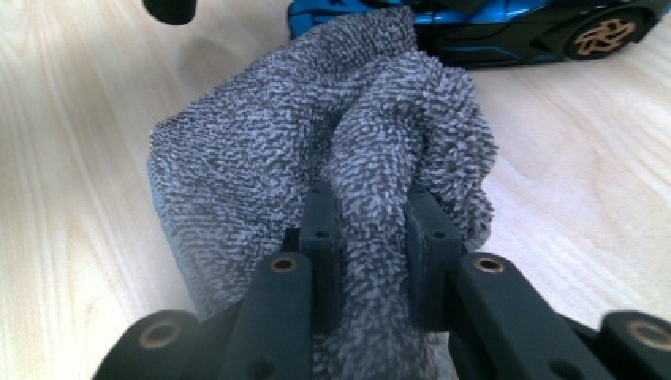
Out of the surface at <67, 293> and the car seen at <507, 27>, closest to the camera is the car seen at <507, 27>.
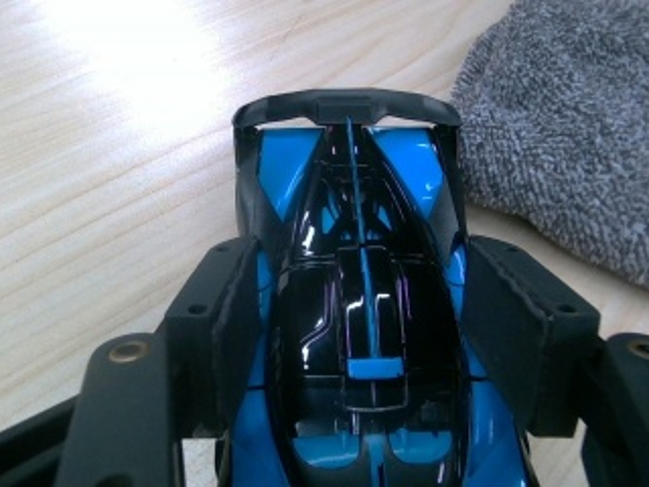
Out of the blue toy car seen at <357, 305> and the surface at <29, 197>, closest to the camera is the blue toy car seen at <357, 305>.
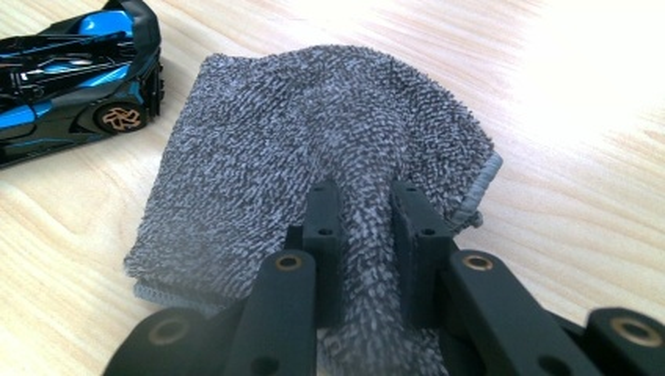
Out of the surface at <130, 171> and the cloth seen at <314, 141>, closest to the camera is the cloth seen at <314, 141>.
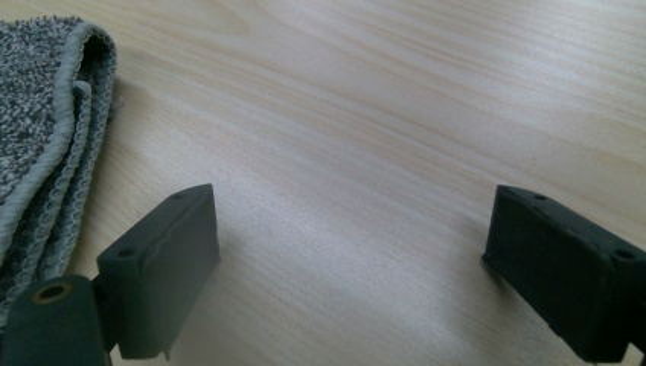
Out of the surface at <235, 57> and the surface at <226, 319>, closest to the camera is the surface at <226, 319>.
